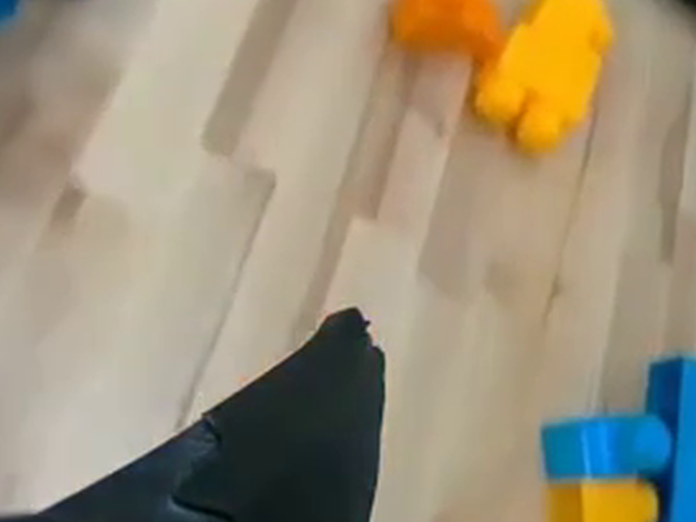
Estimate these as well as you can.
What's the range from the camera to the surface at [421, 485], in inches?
16.8in
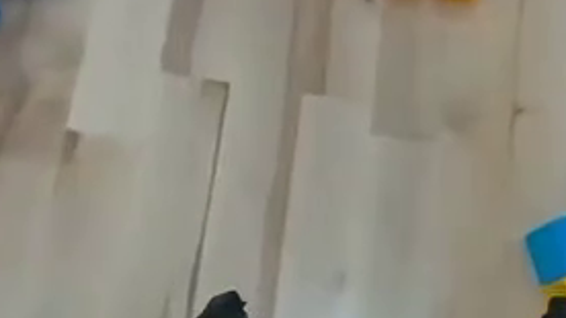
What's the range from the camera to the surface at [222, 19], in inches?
16.6in
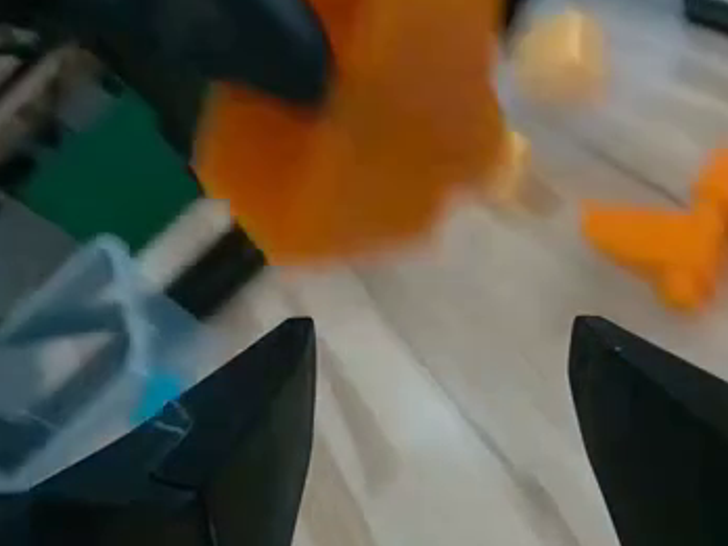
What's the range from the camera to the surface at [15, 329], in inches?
23.7in
